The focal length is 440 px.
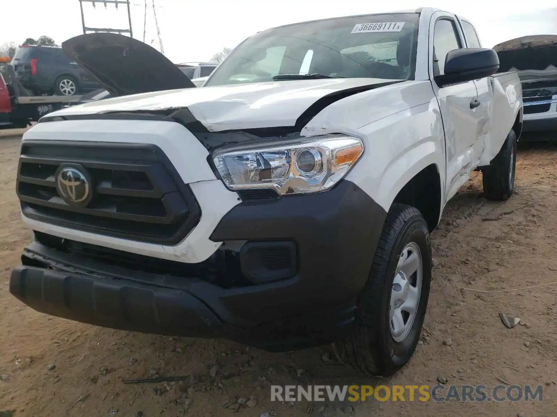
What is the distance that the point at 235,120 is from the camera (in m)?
1.64

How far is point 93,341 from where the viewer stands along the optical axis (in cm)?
263

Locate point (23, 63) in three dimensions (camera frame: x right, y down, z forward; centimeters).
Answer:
(-677, -386, 1177)

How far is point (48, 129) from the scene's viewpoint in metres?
1.98

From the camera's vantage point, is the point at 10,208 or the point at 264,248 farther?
the point at 10,208

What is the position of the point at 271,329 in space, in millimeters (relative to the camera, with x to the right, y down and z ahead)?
(-28, 457, 1664)

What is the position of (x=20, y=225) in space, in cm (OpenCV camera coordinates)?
(-262, 17, 449)

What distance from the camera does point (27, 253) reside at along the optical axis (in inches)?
82.4

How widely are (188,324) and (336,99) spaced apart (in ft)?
3.50

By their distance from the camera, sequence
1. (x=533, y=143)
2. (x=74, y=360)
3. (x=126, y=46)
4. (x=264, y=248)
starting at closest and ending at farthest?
1. (x=264, y=248)
2. (x=74, y=360)
3. (x=126, y=46)
4. (x=533, y=143)

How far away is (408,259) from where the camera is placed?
2.15 m

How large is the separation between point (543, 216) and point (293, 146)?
11.9 feet

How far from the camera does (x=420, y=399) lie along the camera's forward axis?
2049 mm

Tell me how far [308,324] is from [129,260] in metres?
0.76

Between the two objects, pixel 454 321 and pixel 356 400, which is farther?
pixel 454 321

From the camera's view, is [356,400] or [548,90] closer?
[356,400]

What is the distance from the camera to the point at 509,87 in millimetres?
4531

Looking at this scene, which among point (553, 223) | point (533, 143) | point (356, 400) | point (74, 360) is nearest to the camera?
point (356, 400)

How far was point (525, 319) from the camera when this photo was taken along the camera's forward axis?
8.56ft

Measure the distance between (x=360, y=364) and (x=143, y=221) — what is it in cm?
114

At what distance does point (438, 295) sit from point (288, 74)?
5.77 feet

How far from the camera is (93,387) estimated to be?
2225 millimetres

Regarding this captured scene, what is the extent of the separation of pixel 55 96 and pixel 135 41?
995cm
